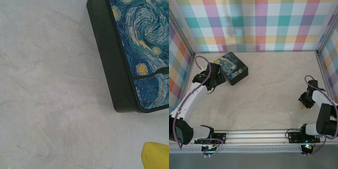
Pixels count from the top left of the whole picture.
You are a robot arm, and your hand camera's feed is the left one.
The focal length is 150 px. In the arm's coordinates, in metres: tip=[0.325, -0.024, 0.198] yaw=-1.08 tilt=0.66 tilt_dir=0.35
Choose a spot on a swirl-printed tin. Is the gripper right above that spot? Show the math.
Swirl-printed tin: pixel (152, 57)
Where the gripper would land: (54, 132)
Gap right in the image ≈ 0.133 m
Gap up in the image ≈ 0.106 m
Image right, in the arm's axes = (cos(yaw), sin(yaw)) = (cos(-1.08), sin(-1.08)) = (0.471, -0.882)
Image up, in the arm's axes = (-sin(yaw), cos(yaw)) = (0.882, 0.471)
Move = gap right × image right + gap up × image up = 0.133 × (0.471, -0.882) + 0.106 × (0.882, 0.471) = (0.156, -0.067) m
Goal = tip + move = (0.325, -0.024) + (0.156, -0.067) = (0.481, -0.091) m
Length of the move = √(0.156² + (-0.067)²) = 0.170 m
Lined up (within 0.02 m)? 0.170 ≥ 0.02, so no
